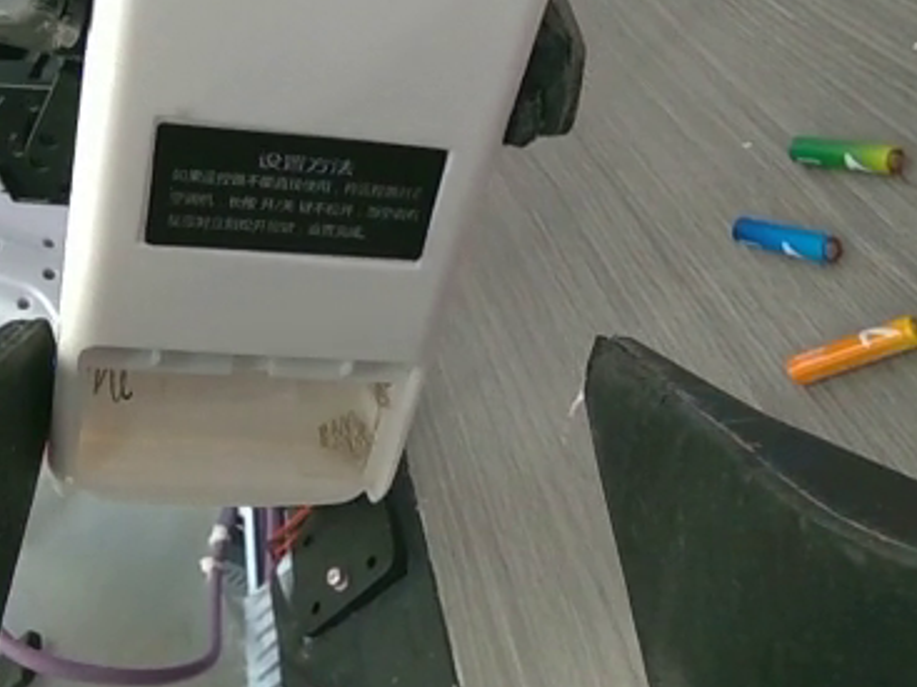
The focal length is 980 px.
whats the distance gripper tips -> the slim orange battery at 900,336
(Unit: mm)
240 millimeters
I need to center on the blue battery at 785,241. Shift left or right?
Right
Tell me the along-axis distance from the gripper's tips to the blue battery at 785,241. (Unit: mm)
147 millimeters
